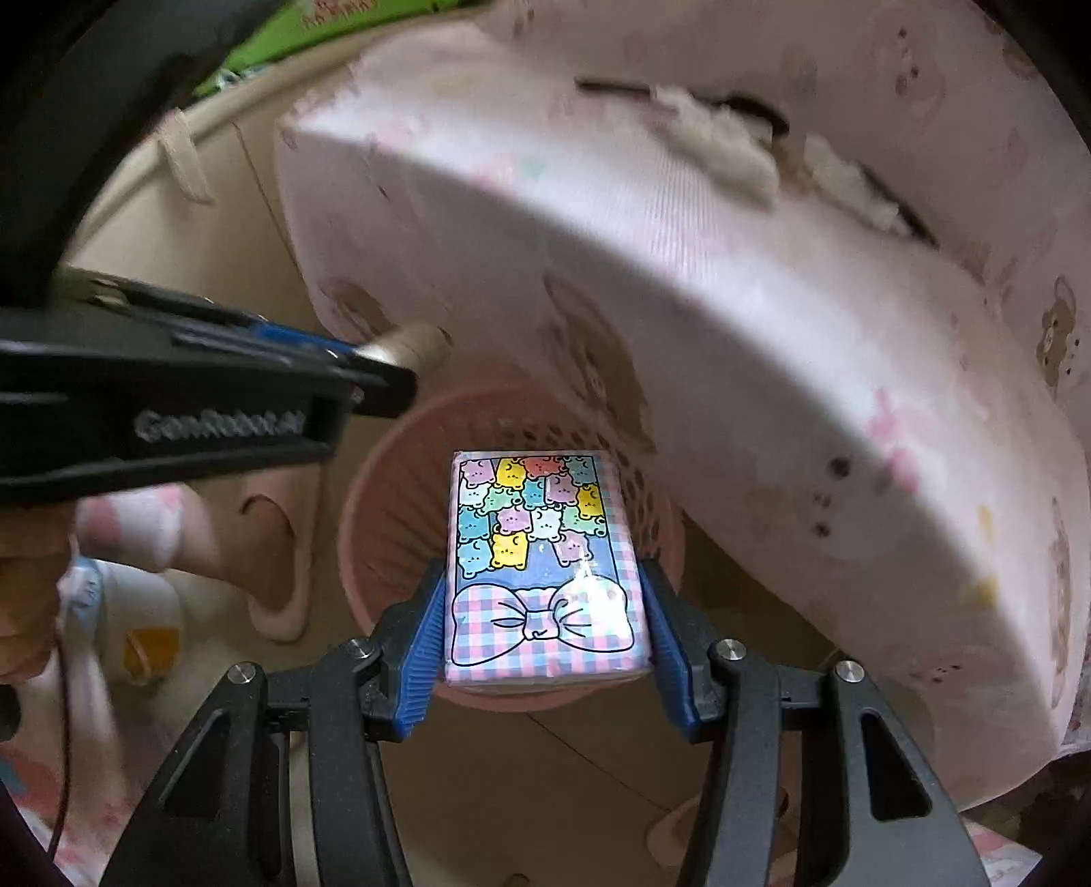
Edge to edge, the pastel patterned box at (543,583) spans 4.9 cm.
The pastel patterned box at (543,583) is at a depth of 10.2 cm.
